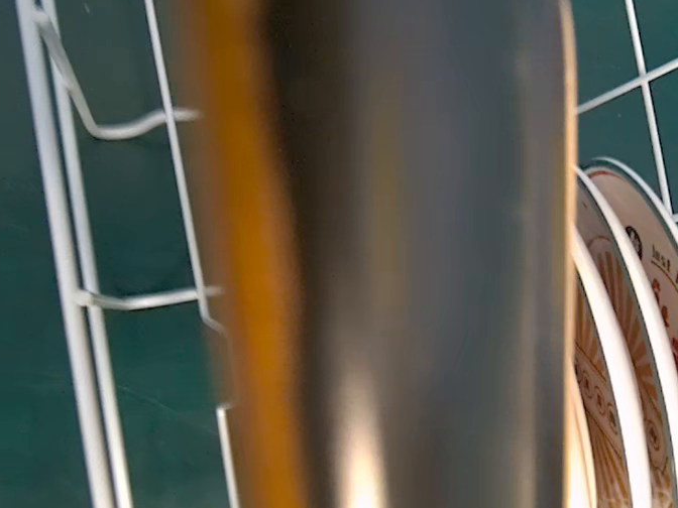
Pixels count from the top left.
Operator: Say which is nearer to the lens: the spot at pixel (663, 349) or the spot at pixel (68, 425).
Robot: the spot at pixel (663, 349)
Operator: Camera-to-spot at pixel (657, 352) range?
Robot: 20.7cm
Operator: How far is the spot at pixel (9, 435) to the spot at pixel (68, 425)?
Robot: 2.0cm
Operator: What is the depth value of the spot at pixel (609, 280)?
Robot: 22.3cm
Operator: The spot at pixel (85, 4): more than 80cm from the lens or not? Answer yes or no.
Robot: no
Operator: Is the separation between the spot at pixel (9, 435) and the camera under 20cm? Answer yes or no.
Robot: no
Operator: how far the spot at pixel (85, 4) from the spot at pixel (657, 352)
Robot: 28.3cm
